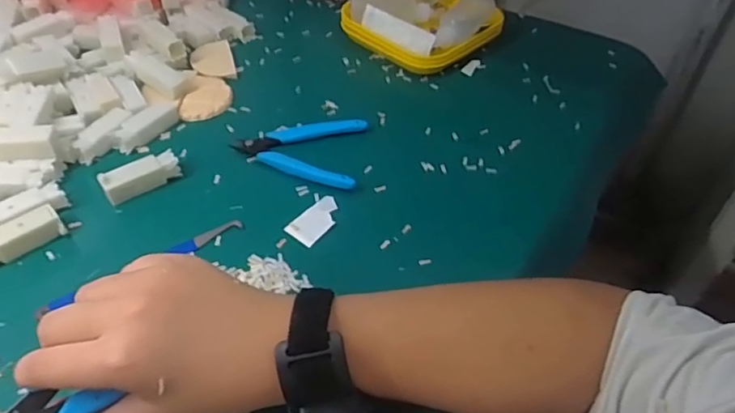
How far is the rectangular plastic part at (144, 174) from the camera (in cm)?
46.3
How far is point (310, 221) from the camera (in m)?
0.445
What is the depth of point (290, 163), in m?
0.498
